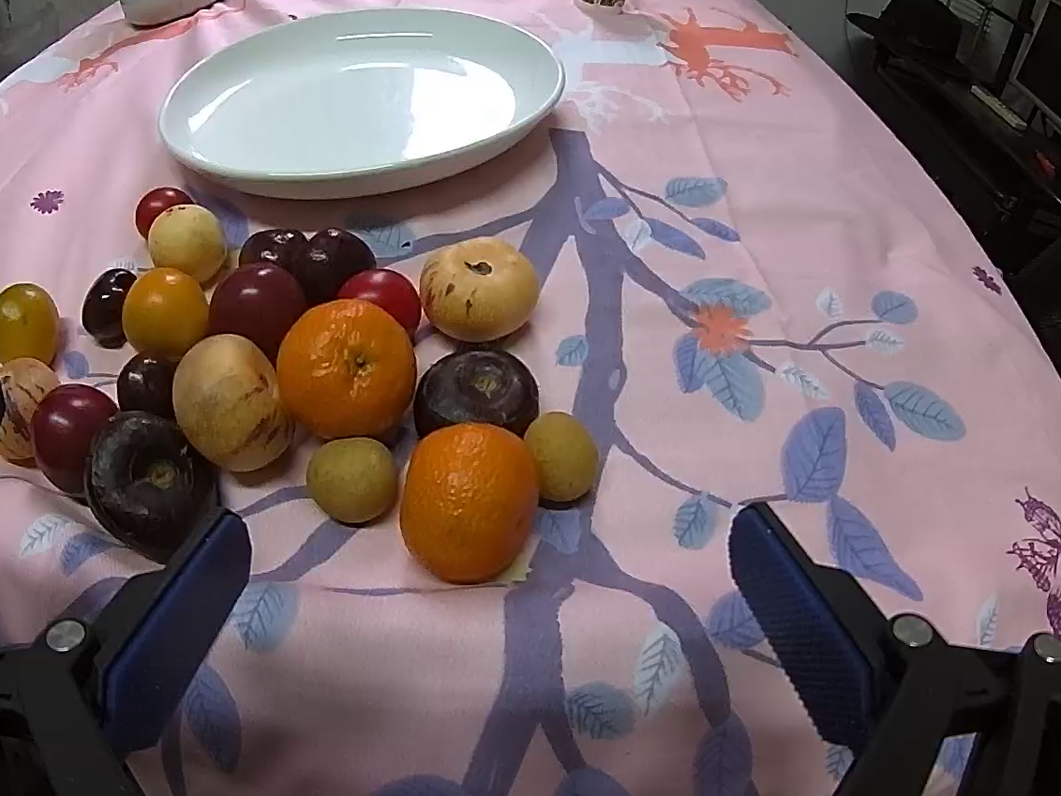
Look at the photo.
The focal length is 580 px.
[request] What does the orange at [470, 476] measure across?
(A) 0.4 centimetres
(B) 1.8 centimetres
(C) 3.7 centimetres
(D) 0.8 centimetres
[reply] (C)
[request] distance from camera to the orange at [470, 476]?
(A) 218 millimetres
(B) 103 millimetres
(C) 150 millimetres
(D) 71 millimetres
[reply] (C)
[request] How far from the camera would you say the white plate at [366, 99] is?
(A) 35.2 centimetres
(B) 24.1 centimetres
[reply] (A)
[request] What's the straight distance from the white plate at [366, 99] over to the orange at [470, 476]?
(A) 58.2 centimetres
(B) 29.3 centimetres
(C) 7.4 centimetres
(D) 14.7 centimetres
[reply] (B)
